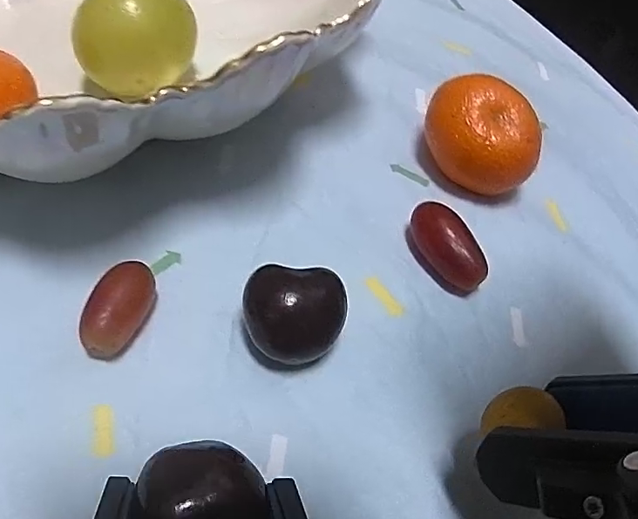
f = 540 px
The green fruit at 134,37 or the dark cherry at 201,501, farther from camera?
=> the green fruit
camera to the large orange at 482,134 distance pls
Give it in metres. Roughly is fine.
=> 0.19 metres
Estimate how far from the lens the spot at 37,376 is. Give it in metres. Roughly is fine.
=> 0.14 metres
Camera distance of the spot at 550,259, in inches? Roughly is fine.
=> 8 inches
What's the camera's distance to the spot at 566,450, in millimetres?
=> 99 millimetres
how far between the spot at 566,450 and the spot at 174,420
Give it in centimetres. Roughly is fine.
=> 10 centimetres
